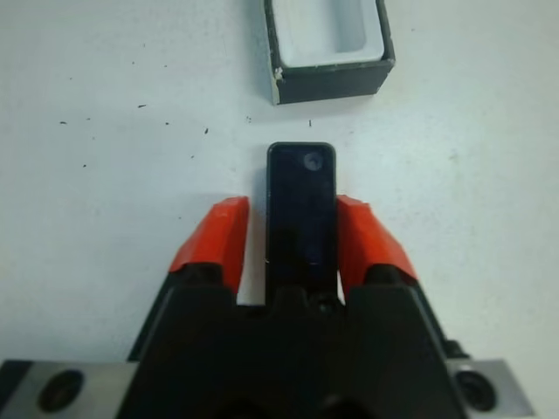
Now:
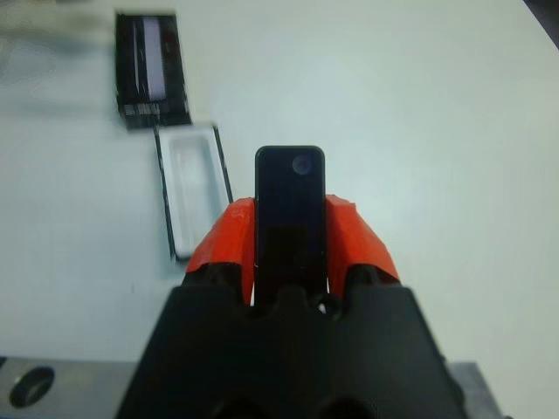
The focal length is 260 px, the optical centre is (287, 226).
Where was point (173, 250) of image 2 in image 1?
[277, 63]
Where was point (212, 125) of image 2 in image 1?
out of view
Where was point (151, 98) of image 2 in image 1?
out of view
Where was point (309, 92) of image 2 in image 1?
out of view
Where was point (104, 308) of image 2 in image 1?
[165, 161]
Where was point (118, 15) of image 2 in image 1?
out of view
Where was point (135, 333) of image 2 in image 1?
[212, 204]
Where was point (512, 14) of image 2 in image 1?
out of view
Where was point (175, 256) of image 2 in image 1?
[280, 73]
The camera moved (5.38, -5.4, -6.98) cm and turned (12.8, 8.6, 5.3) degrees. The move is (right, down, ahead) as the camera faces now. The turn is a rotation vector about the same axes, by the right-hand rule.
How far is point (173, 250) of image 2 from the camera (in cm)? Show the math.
Match in image 1: (277, 63)
Lens distortion: small
Without the rotation = (277, 63) rotated by (-12.8, -8.6, -5.3) degrees = (229, 136)
Disparity in y = 136 - 250 = -114 px
Pixels from centre = 136 - 226 = -90 px
Depth = (focal length * move down - pixels from centre * move ahead) / disparity = (260 * (-5.4) - (-90) * (-6.98)) / (-114) = (-1404 - 628.2) / (-114) = -2032.2 / (-114) = 17.8 cm
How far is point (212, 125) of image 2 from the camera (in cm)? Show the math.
Match in image 1: out of view, so can't triangulate
Estimated depth: about 21.1 cm
